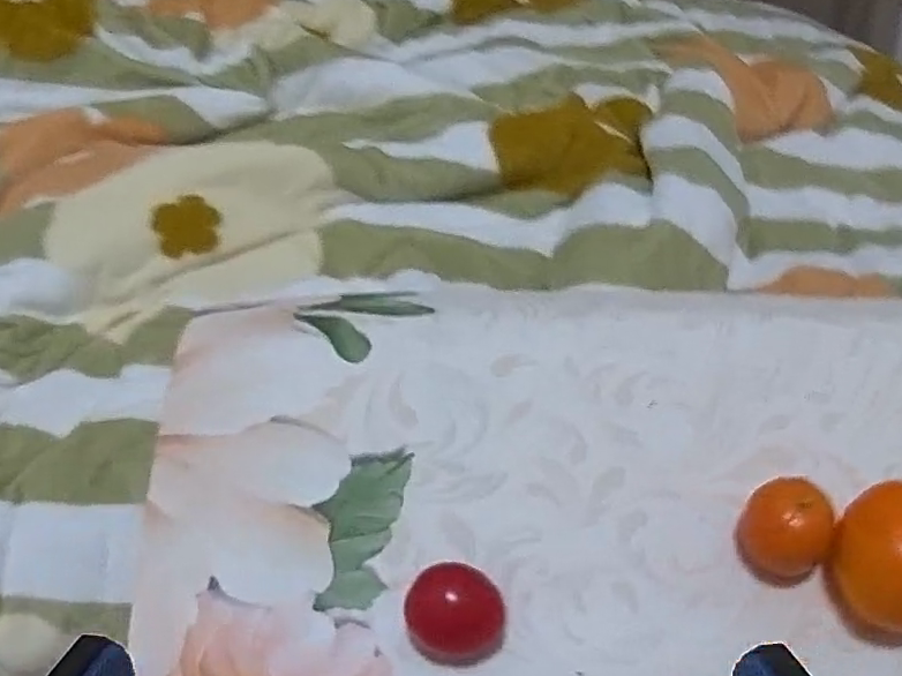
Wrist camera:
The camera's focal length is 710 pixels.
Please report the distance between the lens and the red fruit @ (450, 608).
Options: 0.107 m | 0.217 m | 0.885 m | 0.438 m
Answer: 0.217 m
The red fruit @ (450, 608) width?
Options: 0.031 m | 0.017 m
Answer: 0.031 m
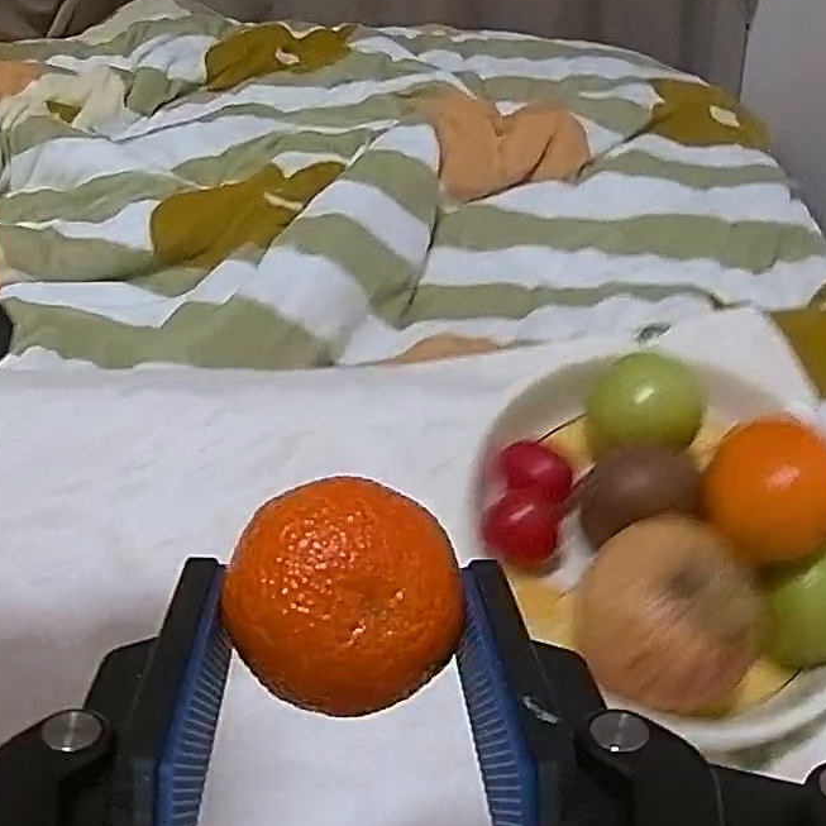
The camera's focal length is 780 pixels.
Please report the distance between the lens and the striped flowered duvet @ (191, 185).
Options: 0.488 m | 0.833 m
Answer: 0.833 m
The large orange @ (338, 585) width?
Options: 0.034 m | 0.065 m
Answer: 0.034 m
